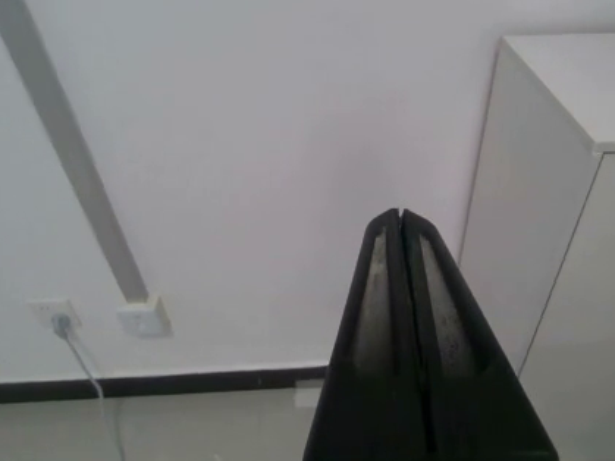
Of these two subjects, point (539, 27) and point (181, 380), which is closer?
point (539, 27)

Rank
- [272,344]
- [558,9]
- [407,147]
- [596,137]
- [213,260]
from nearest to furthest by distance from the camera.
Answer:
[596,137] → [558,9] → [407,147] → [213,260] → [272,344]

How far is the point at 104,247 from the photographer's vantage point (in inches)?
30.83

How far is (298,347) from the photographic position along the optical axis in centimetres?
98.7

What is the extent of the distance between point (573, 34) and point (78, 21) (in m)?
0.575

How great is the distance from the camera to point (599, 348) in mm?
535

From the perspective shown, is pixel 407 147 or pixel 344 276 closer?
pixel 407 147

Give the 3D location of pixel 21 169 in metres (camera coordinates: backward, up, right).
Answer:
(-0.717, 0.083, -0.392)

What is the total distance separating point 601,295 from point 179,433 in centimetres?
86.7

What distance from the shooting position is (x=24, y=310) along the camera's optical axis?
0.911 meters

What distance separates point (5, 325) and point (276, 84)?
27.47 inches

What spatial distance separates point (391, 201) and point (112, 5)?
1.440ft

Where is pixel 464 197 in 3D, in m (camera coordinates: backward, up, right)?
(-0.739, 0.052, 0.248)

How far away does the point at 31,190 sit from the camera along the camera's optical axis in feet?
2.424

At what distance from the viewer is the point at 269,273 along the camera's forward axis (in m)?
0.848

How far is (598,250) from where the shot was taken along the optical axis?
0.427m

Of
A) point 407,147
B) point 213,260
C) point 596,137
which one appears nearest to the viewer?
point 596,137

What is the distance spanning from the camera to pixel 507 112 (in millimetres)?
564

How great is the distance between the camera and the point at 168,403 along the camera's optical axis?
3.518 ft

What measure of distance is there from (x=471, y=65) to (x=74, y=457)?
1.037 m

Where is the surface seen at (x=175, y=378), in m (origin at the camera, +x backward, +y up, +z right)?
(-1.042, -0.312, -0.275)

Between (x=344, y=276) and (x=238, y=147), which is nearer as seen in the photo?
(x=238, y=147)

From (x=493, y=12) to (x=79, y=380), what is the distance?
102.6cm
